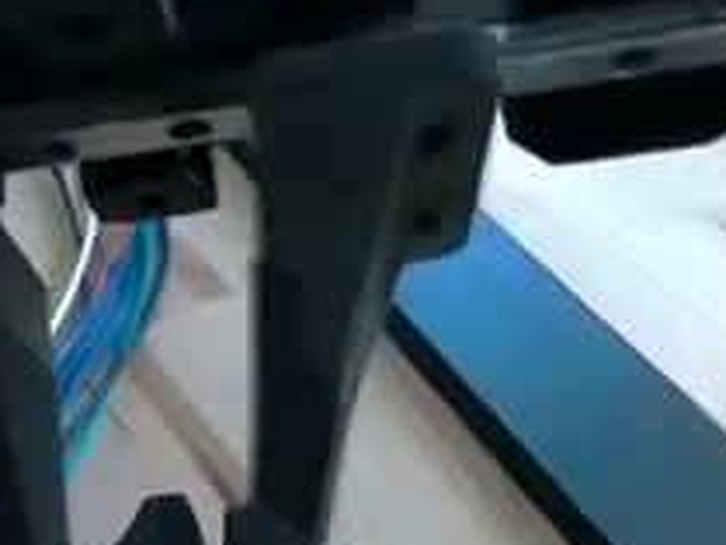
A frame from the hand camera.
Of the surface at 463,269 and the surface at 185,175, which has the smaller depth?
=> the surface at 185,175
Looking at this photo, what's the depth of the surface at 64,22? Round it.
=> 15cm
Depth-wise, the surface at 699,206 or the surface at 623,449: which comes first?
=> the surface at 623,449
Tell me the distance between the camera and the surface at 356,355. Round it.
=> 14cm
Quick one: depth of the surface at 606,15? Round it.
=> 16cm
